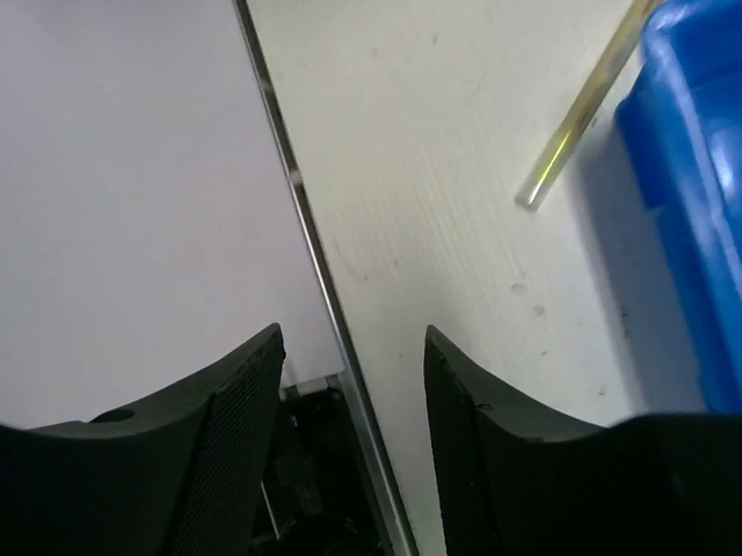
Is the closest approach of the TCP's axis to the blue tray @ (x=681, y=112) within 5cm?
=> no
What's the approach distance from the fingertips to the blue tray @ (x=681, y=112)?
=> In the pointing direction, the distance still to close between the jaws and the blue tray @ (x=681, y=112) is 4.8cm.
